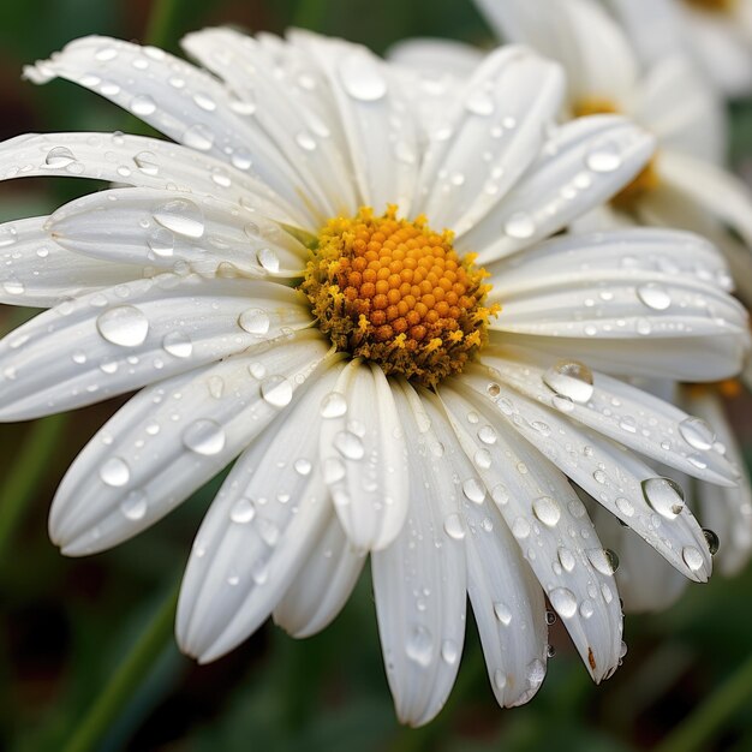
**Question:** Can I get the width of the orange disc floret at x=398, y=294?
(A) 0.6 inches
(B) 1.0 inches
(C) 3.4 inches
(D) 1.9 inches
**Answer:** (A)

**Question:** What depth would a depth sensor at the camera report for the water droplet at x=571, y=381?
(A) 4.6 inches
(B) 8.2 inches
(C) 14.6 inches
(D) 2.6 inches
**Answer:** (A)

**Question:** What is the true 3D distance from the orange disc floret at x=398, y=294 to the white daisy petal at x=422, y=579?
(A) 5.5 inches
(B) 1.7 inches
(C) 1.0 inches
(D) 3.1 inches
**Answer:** (C)

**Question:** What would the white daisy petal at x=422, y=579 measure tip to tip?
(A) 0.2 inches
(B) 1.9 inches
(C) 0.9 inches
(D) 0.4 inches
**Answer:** (C)

